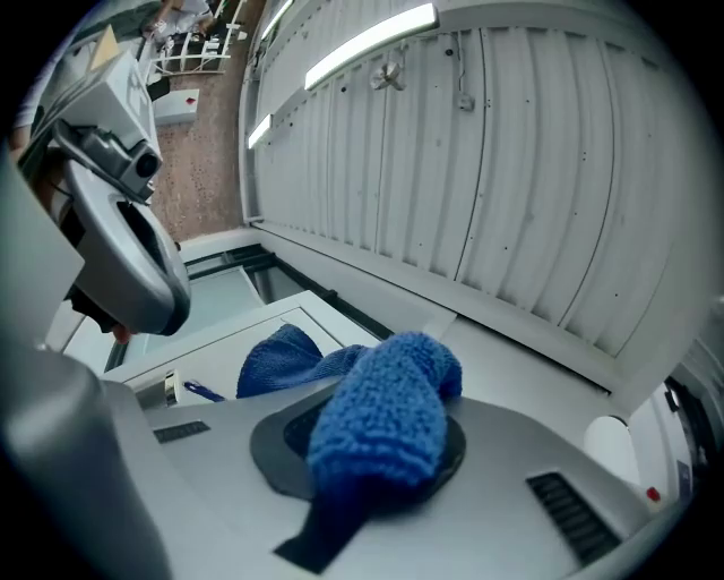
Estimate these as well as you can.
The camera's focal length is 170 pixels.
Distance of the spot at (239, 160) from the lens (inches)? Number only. 112.5
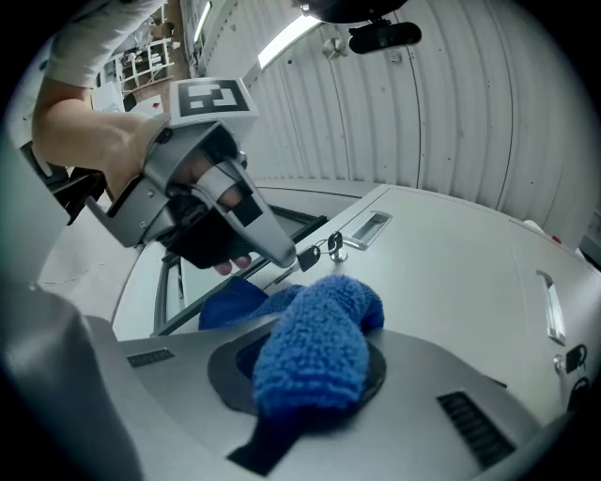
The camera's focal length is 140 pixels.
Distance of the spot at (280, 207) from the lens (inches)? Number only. 98.1
